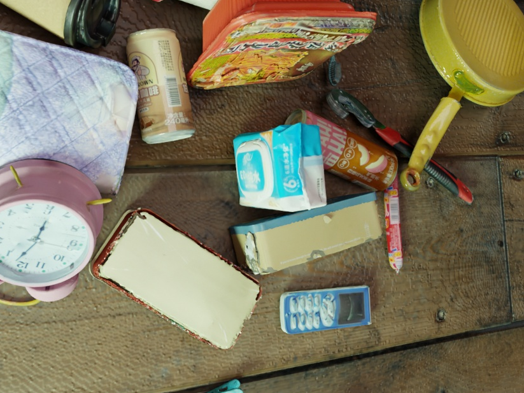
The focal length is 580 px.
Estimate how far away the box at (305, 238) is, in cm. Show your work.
Endpoints: (236, 254), (379, 215)
Physical size ≈ 17.4 cm
Size in the image = √((379 − 236)² + (254 − 215)²) = 148 px
Distance = focal length × physical size / size in the image = 580 × 17.4 / 148 = 68.2 cm
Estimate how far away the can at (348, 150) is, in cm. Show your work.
Endpoints: (284, 122), (396, 177)
Physical size ≈ 15.5 cm
Size in the image = √((396 − 284)² + (177 − 122)²) = 125 px
Distance = focal length × physical size / size in the image = 580 × 15.5 / 125 = 71.9 cm
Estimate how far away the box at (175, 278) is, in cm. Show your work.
Endpoints: (109, 235), (249, 319)
Physical size ≈ 17.2 cm
Size in the image = √((249 − 109)² + (319 − 235)²) = 163 px
Distance = focal length × physical size / size in the image = 580 × 17.2 / 163 = 61.2 cm
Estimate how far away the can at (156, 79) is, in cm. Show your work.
Endpoints: (149, 29), (170, 141)
Physical size ≈ 12.5 cm
Size in the image = √((170 − 149)² + (141 − 29)²) = 114 px
Distance = focal length × physical size / size in the image = 580 × 12.5 / 114 = 63.6 cm
